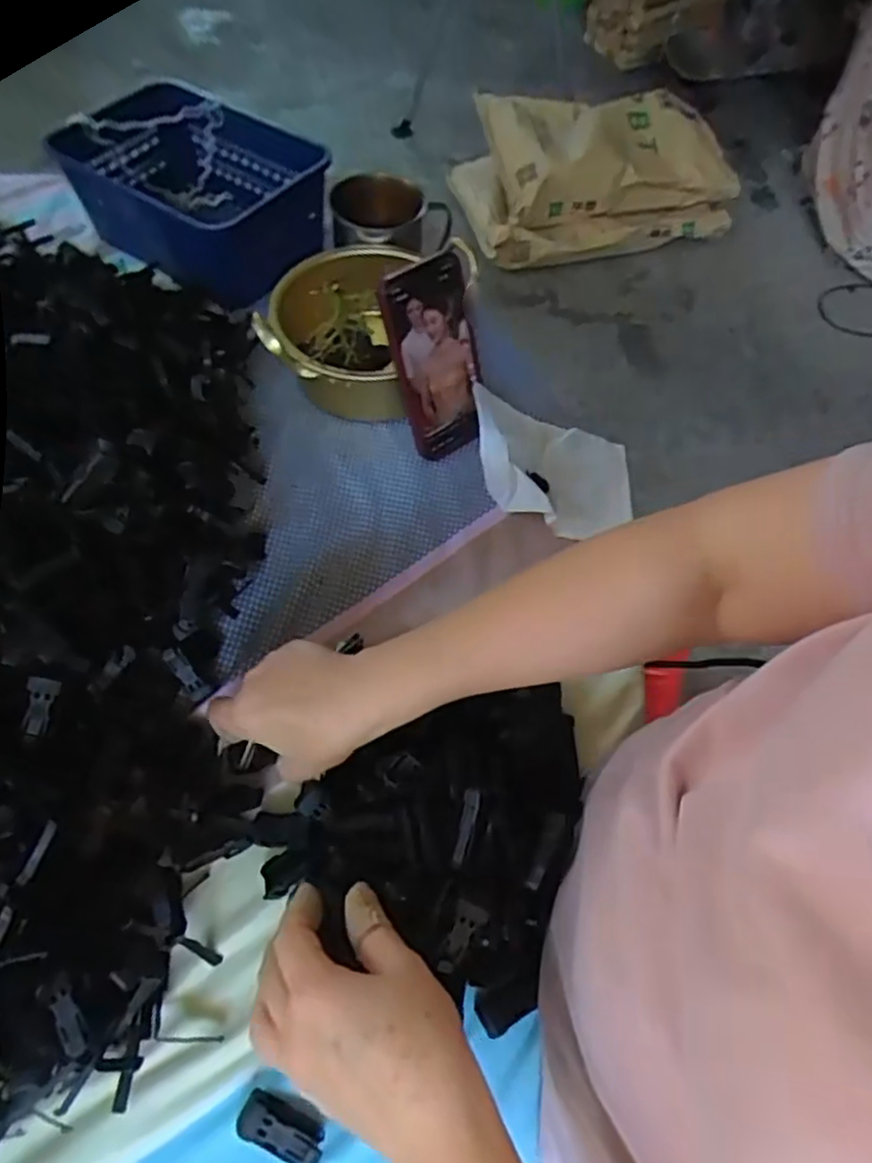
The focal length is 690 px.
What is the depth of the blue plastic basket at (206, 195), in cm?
75.3
